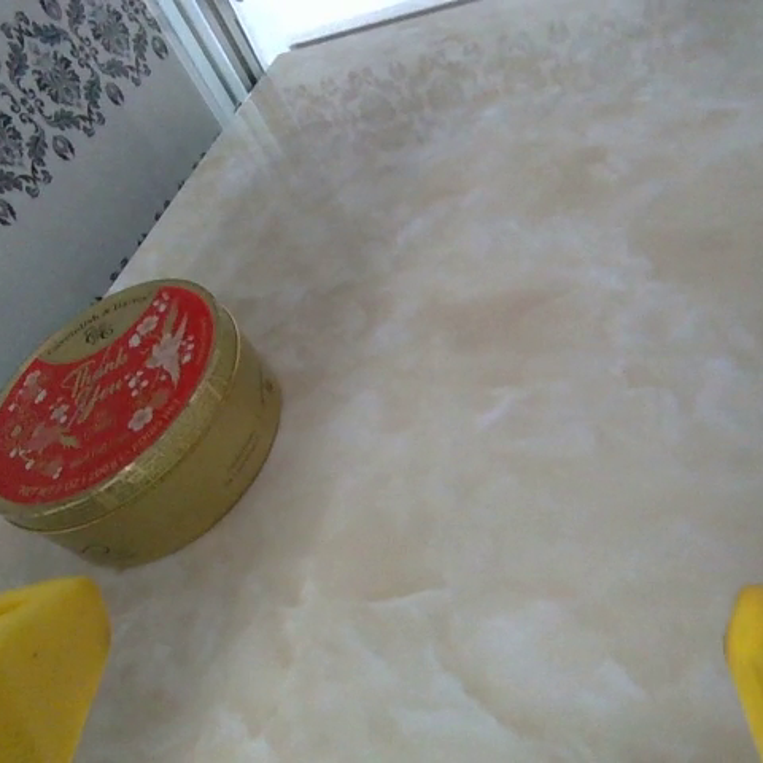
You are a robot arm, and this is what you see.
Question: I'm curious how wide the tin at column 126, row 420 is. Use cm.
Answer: 8.6

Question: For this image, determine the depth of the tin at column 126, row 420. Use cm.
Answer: 19.1

